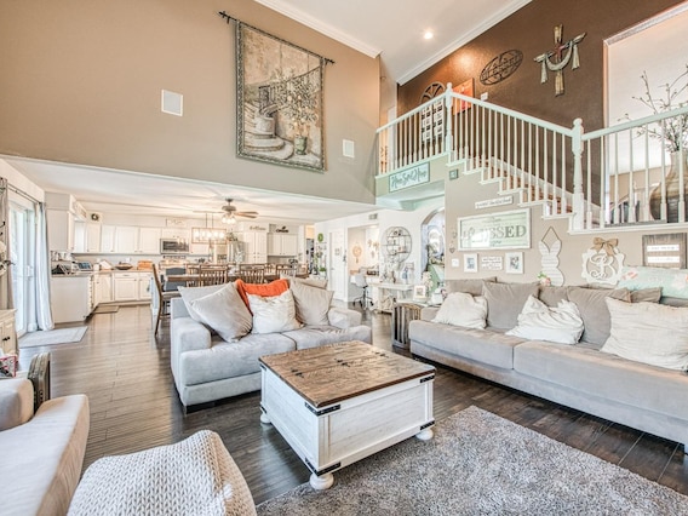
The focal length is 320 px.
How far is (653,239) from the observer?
279 cm

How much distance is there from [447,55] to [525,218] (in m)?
4.22

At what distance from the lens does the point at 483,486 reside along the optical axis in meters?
1.66

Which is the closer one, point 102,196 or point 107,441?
point 107,441

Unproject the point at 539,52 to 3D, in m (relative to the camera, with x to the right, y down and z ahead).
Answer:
(2.94, -3.09, 4.80)

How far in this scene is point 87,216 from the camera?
778 cm

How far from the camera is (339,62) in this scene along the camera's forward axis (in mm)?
5555

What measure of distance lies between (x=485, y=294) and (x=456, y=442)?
193 centimetres

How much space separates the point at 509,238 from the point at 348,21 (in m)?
4.31

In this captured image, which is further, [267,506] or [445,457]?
[445,457]

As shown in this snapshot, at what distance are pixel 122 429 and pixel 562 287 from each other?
12.8 ft

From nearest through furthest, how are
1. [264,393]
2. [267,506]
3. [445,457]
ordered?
[267,506]
[445,457]
[264,393]

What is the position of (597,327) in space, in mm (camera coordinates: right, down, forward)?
(2189, 600, 2748)

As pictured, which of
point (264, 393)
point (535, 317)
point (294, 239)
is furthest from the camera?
point (294, 239)

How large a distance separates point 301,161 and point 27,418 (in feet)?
14.1

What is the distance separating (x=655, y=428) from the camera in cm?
206

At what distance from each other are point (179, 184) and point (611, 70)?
6.33 m

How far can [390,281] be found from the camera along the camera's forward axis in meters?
6.74

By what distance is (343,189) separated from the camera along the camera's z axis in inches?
219

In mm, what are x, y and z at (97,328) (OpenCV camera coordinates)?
(-4003, 1150, 5274)

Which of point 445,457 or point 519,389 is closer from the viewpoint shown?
point 445,457

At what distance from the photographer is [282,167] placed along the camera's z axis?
493cm

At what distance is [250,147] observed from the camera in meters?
4.61
